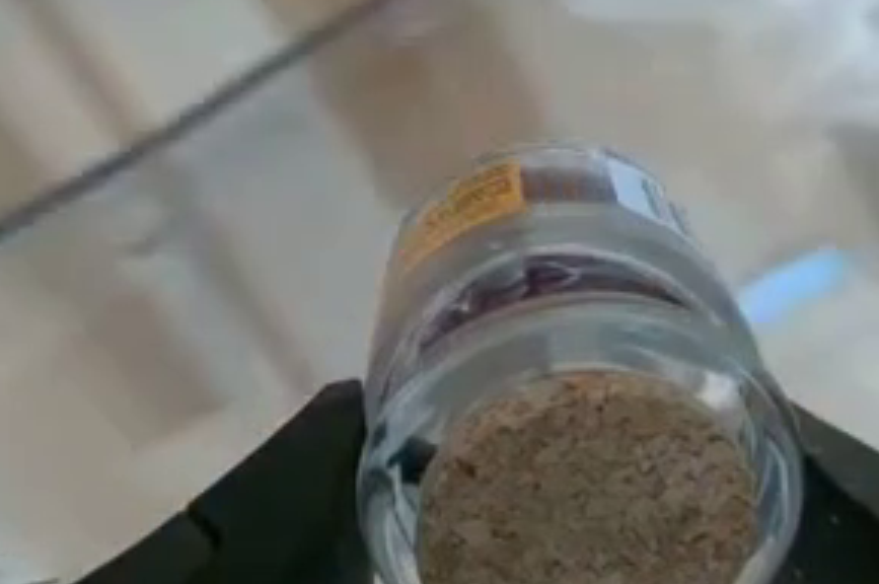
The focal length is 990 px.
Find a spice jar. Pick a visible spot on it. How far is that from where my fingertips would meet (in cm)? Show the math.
Where the fingertips would meet: at (567, 433), depth ≈ 10.9 cm
Spice jar: at (582, 472), depth ≈ 8.3 cm
Forward = object depth - fingertip depth = 8.3 - 10.9 = -2.6 cm
Right of the fingertips ≈ -0.1 cm
Down from the fingertips ≈ -0.1 cm
Total distance = √(forward² + right² + down²) = √((-2.6)² + (-0.1)² + (-0.1)²) = 2.6 cm
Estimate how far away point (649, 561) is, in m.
0.09
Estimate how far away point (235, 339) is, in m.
0.23
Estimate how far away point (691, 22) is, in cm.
20.5
